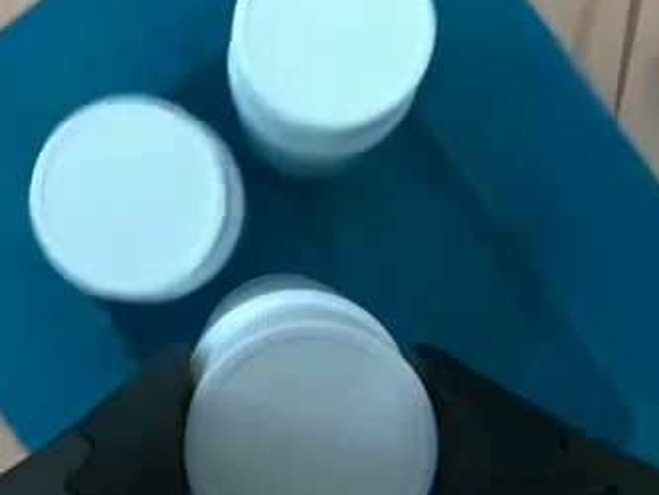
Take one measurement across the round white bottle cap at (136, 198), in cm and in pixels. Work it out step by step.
True size ≈ 3.6 cm
Endpoints: (118, 300), (155, 99)
Apparent size = sqrt((155 - 118)^2 + (300 - 99)^2) = 204 px
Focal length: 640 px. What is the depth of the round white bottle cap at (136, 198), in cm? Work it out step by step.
Distance = focal length * true size / apparent size = 640 * 3.6 / 204 = 11.3 cm
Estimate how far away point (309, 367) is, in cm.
8.7
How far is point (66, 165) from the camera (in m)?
0.113
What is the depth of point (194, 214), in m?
0.113
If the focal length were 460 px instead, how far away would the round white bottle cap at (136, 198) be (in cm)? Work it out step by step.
Distance = focal length * true size / apparent size = 460 * 3.6 / 204 = 8.1 cm
